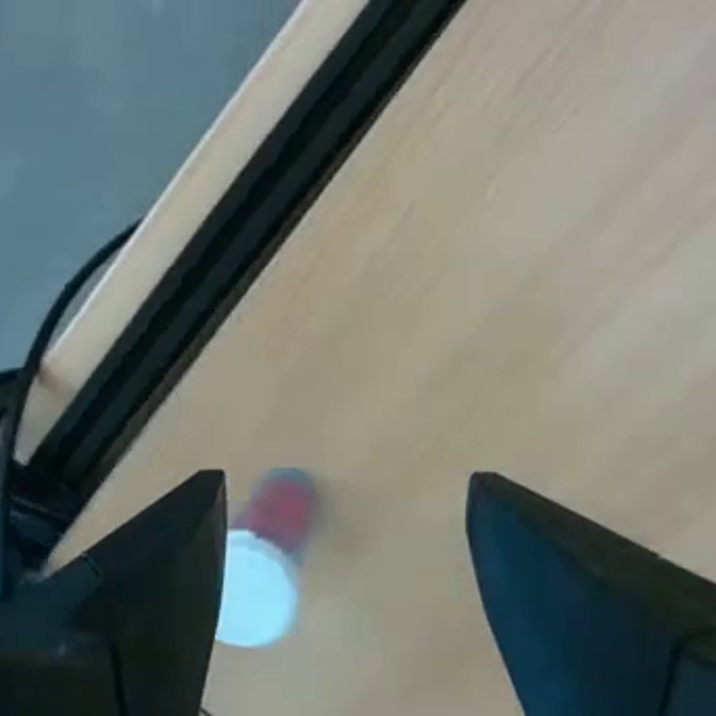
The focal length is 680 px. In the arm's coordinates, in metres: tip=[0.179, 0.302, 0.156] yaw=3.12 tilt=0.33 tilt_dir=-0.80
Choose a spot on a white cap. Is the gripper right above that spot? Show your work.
White cap: at (261, 587)
Where the gripper would land: (400, 405)
Error right in the picture ≈ -0.026 m
Error up in the picture ≈ -0.034 m
Picture right, in the arm's axes = (cos(yaw), sin(yaw)) = (cos(3.12), sin(3.12)) = (-1.000, 0.022)
Picture up, in the arm's axes = (-sin(yaw), cos(yaw)) = (-0.022, -1.000)
Move = error right × picture right + error up × picture up = -0.026 × (-1.000, 0.022) + (-0.034) × (-0.022, -1.000) = (0.027, 0.033) m
Target = tip + move = (0.179, 0.302) + (0.027, 0.033) = (0.206, 0.335) m
Length of the move = √(0.027² + 0.033²) = 0.043 m
Lined up (within 0.02 m)? 0.043 ≥ 0.02, so no
